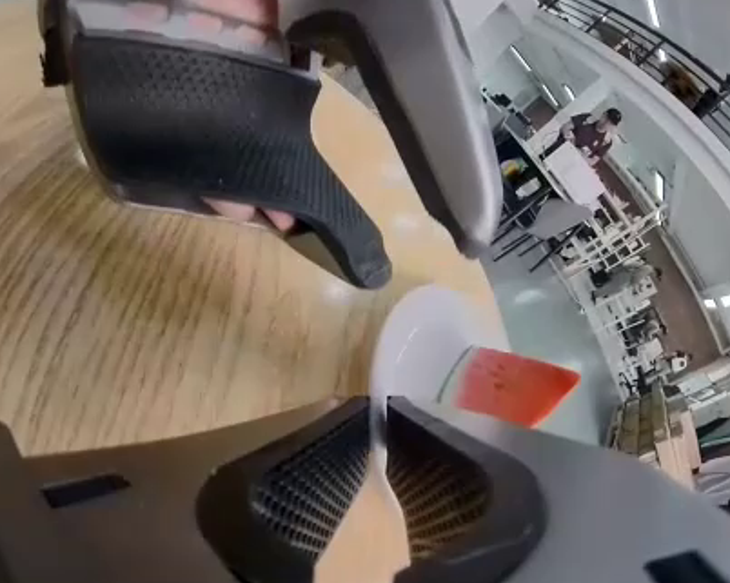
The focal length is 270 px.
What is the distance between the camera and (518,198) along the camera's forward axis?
1562 mm

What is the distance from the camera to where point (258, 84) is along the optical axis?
81 millimetres

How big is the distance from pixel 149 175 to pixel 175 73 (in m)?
0.03

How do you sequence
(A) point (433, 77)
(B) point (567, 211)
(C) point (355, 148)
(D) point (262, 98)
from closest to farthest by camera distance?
(A) point (433, 77)
(D) point (262, 98)
(C) point (355, 148)
(B) point (567, 211)

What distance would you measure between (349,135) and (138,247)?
0.18m

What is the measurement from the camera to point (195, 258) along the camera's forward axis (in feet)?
0.34

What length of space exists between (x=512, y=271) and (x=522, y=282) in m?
0.15

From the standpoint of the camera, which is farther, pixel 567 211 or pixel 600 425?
pixel 600 425

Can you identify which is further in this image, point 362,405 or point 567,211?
point 567,211

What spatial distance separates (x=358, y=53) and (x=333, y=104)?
193 millimetres

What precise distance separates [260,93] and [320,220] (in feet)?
0.17

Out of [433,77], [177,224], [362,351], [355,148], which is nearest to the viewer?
[433,77]

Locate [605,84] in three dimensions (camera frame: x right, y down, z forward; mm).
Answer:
(3466, -2919, 2476)

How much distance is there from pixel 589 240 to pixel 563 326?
161.4cm

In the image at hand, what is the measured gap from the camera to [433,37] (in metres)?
0.05

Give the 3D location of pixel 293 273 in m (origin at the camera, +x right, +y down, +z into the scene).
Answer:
(-0.035, -0.008, 0.130)

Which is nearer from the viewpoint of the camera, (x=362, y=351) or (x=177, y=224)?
(x=177, y=224)

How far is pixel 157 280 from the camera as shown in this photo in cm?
9.3

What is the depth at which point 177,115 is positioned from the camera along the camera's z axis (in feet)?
0.21

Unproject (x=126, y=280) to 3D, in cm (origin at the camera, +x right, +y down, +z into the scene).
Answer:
(-8.9, -0.2, 8.5)

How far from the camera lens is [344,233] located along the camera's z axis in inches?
4.10

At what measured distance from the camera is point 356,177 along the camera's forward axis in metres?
0.19

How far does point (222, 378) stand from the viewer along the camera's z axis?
0.09m
